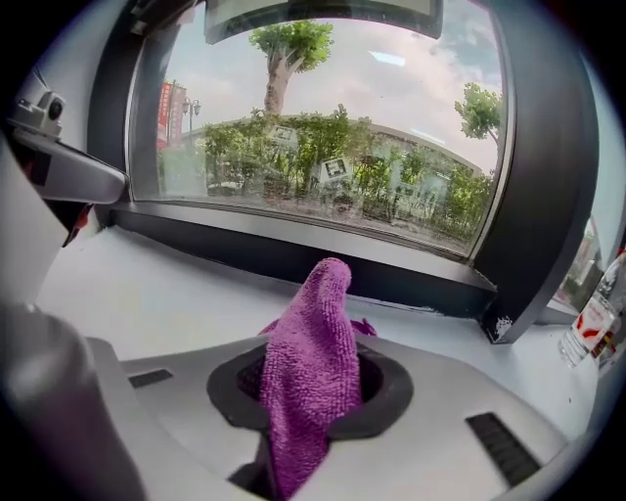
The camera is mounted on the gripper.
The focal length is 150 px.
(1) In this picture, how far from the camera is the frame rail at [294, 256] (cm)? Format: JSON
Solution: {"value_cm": 14.8}
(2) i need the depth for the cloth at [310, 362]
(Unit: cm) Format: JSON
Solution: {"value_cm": 6.0}
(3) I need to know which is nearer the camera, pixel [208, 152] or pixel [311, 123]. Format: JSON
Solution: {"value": "pixel [311, 123]"}
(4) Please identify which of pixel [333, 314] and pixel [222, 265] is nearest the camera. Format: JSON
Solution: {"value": "pixel [333, 314]"}
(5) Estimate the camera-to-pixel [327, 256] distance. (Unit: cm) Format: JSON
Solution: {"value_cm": 14.1}
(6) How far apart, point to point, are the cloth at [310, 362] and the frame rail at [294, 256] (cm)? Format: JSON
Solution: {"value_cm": 10.2}
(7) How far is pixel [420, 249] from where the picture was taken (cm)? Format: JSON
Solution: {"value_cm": 18.6}
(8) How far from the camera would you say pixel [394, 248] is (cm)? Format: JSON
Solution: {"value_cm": 17.1}
